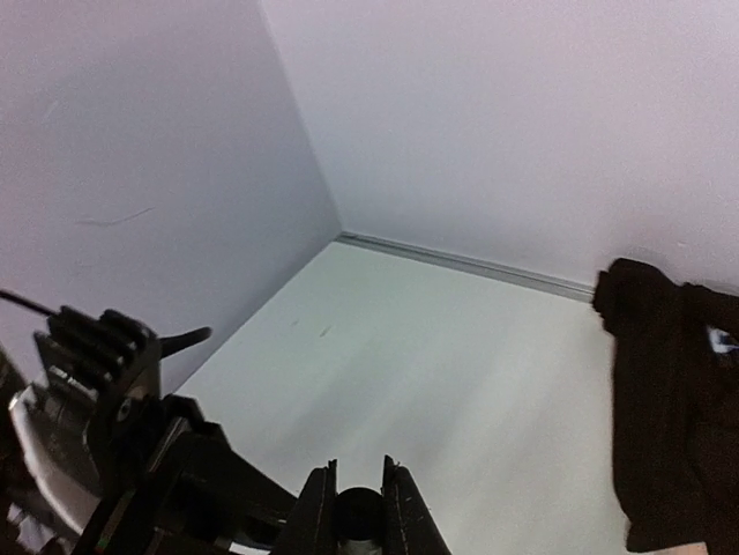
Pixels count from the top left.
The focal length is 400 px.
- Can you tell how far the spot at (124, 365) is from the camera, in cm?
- About 8.0 cm.
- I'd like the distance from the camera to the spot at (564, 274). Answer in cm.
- About 53.6 cm.
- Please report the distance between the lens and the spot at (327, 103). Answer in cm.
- About 62.4 cm.
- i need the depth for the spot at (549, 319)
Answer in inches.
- About 18.8 in.
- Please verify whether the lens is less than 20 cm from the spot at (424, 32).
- Nope.
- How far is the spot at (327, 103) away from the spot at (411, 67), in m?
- About 0.190 m.
